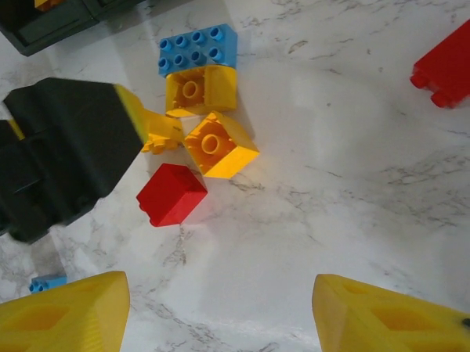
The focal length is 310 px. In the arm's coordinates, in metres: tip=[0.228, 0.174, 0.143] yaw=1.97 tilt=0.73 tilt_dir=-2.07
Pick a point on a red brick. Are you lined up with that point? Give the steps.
Red brick: pixel (171, 193)
Going straight down, the gripper lands at: (316, 243)
Gap right in the picture ≈ -0.097 m
Gap up in the picture ≈ 0.033 m
Picture right, in the arm's axes = (cos(yaw), sin(yaw)) = (cos(1.97), sin(1.97)) = (-0.389, 0.921)
Picture up, in the arm's axes = (-sin(yaw), cos(yaw)) = (-0.921, -0.389)
Move = gap right × picture right + gap up × picture up = -0.097 × (-0.389, 0.921) + 0.033 × (-0.921, -0.389) = (0.007, -0.102) m
New position = tip + move = (0.228, 0.174) + (0.007, -0.102) = (0.235, 0.072) m
Distance to move = √(0.007² + (-0.102)²) = 0.102 m
Lined up (within 0.02 m)? 0.102 ≥ 0.02, so no
